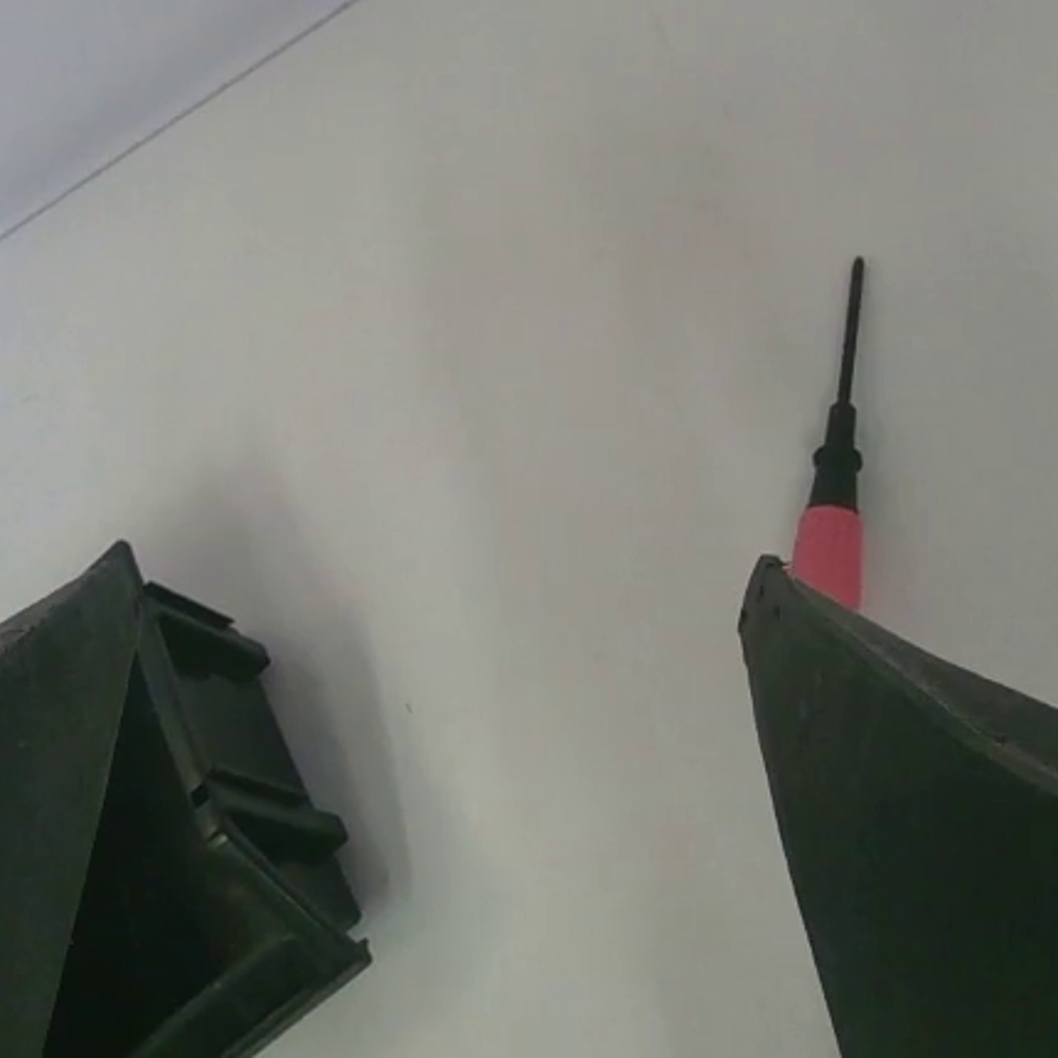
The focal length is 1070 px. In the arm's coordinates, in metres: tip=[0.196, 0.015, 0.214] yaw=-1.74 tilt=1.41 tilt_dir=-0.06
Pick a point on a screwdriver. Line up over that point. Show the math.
Screwdriver: at (827, 530)
Going straight down, the gripper lands at: (813, 809)
Error right in the image ≈ 0.019 m
Error up in the image ≈ 0.081 m
Image right, in the arm's axes = (cos(yaw), sin(yaw)) = (cos(-1.74), sin(-1.74)) = (-0.168, -0.986)
Image up, in the arm's axes = (-sin(yaw), cos(yaw)) = (0.986, -0.168)
Move = error right × image right + error up × image up = 0.019 × (-0.168, -0.986) + 0.081 × (0.986, -0.168) = (0.077, -0.032) m
Goal = tip + move = (0.196, 0.015) + (0.077, -0.032) = (0.273, -0.017) m
Distance to move = √(0.077² + (-0.032)²) = 0.083 m
Lined up before moving (within 0.02 m)? 0.083 ≥ 0.02, so no
